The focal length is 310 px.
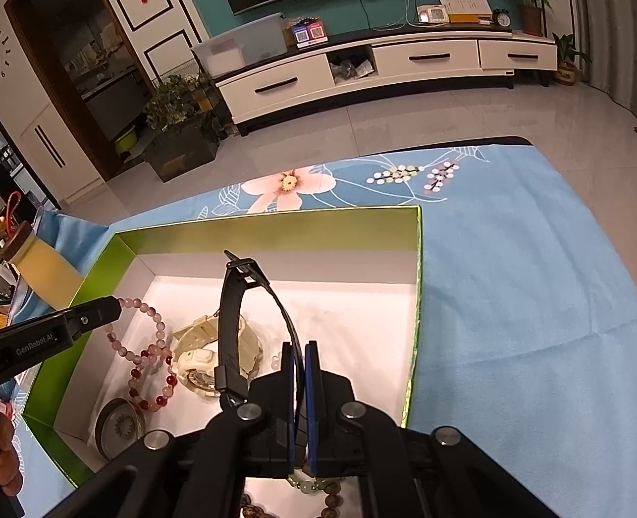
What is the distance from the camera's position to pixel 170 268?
0.907ft

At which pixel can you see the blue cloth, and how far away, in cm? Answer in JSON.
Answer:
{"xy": [528, 297], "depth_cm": 17.9}

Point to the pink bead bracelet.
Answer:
[152, 350]

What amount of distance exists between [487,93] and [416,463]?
1880 mm

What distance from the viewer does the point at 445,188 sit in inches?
10.78

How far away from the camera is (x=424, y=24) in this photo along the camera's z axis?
4.077 ft

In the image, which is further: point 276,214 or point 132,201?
point 132,201

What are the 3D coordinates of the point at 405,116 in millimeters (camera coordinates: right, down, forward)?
(431, -696, 1339)

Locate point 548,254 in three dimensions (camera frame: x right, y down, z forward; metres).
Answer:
(0.185, -0.006, 0.194)

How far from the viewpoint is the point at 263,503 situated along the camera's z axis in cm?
13.6

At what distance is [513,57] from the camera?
3.864 ft

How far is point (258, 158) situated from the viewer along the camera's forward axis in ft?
4.670

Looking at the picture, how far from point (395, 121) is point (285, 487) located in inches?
58.27

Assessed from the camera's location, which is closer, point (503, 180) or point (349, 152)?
point (503, 180)

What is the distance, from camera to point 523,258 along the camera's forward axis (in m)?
0.200

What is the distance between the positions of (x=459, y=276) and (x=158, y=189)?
176.1 centimetres

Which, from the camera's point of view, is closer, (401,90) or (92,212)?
(401,90)

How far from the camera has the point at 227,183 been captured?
134.7 cm

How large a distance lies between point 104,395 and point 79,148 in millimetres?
2671
